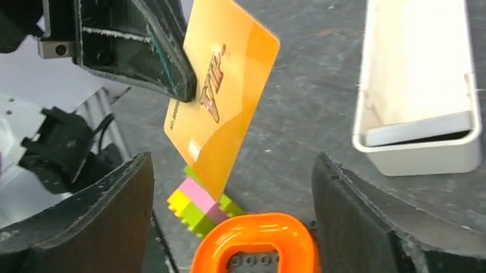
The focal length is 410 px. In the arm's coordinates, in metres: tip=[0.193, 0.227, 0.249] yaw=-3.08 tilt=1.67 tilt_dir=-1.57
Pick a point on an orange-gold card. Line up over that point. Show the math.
Orange-gold card: pixel (231, 47)
Where the gripper would land: below the image
Gap right in the image ~ 0.011 m
Gap up in the image ~ 0.036 m
Image right, in the arm's axes = (cos(yaw), sin(yaw)) = (cos(-3.08), sin(-3.08)) = (-0.998, -0.062)
Image up, in the arm's axes = (-sin(yaw), cos(yaw)) = (0.062, -0.998)
Move = gap right * image right + gap up * image up = 0.011 * (-0.998, -0.062) + 0.036 * (0.062, -0.998) = (-0.009, -0.037) m
Goal = tip + move = (0.193, 0.227) + (-0.009, -0.037) = (0.184, 0.190) m
Distance to move = sqrt((-0.009)**2 + (-0.037)**2) = 0.038 m
Already lined up (within 0.02 m)? 0.038 >= 0.02, so no
